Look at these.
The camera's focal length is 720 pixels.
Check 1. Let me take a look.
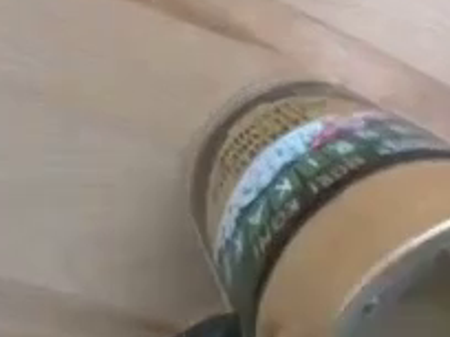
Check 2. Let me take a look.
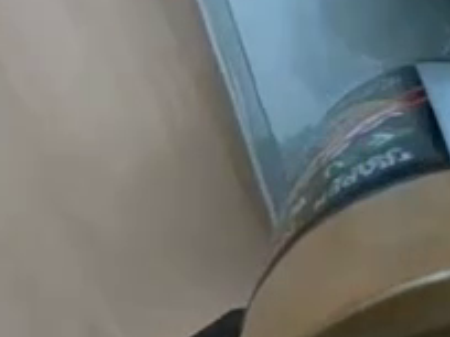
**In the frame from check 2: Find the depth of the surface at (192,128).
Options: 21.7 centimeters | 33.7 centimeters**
21.7 centimeters

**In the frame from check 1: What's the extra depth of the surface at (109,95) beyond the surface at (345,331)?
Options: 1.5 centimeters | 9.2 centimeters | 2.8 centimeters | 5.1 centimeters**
9.2 centimeters

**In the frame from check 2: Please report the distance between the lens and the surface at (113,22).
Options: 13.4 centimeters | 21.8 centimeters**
21.8 centimeters

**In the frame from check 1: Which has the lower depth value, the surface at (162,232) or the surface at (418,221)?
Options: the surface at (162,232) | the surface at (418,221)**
the surface at (418,221)

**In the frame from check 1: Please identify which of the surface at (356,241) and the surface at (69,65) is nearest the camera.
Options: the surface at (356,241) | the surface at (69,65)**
the surface at (356,241)

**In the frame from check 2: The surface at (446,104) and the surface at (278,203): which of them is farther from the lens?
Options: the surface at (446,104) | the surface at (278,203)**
the surface at (278,203)

